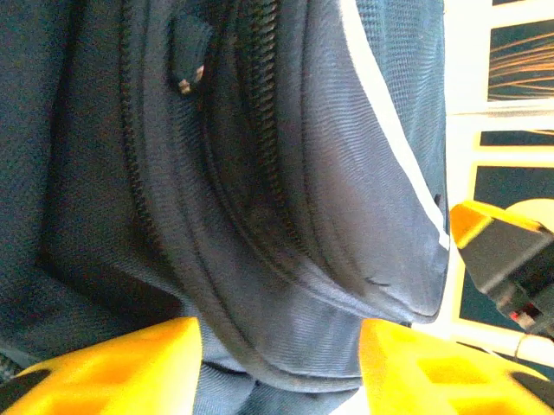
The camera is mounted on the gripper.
- For a straight-on approach to the bag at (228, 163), what lateral and vertical repositioning does the gripper need first?
- left: 1.2 centimetres and up: 4.7 centimetres
